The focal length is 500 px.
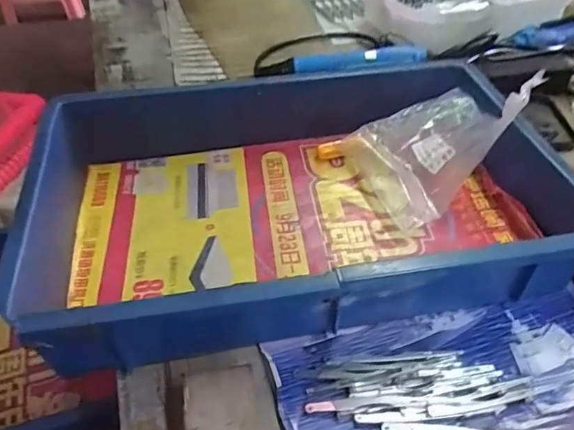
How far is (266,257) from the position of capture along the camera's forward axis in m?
0.43

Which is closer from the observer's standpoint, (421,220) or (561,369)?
(561,369)

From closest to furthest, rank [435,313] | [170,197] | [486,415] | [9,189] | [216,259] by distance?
[486,415]
[435,313]
[216,259]
[170,197]
[9,189]

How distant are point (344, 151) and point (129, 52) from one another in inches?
16.08

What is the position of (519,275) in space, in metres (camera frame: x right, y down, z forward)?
(0.170, 0.044, 0.356)

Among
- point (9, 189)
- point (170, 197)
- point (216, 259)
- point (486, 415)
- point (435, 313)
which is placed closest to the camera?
point (486, 415)

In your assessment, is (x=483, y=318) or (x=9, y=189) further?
(x=9, y=189)

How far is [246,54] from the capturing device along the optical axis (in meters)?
0.84

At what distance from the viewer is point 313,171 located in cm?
53.0

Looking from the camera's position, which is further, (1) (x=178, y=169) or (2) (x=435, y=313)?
(1) (x=178, y=169)

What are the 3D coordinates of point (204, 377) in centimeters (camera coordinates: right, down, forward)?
(-5.4, 10.6, 31.9)

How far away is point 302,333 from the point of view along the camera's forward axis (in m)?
0.37

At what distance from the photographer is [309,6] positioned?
3.007 ft

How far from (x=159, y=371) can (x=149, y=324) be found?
0.07m

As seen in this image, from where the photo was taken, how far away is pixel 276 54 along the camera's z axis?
743mm

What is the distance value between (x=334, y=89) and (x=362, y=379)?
33.5 centimetres

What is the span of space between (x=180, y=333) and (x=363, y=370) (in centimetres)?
13.1

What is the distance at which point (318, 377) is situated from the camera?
0.35 meters

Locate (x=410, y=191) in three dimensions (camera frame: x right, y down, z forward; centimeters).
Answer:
(11.9, -2.1, 48.0)

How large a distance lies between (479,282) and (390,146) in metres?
0.20

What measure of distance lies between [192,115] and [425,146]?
9.52 inches

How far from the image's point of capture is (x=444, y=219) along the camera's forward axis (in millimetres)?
454

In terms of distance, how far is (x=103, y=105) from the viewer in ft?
1.69
